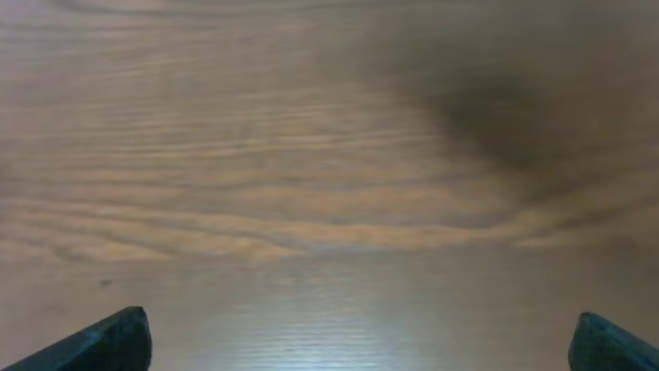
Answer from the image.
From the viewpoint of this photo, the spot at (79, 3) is 40.1 centimeters away.
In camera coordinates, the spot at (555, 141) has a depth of 28.6 centimeters.
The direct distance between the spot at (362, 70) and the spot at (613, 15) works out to 18.7 centimeters.
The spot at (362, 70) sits 32.8 centimeters from the camera.
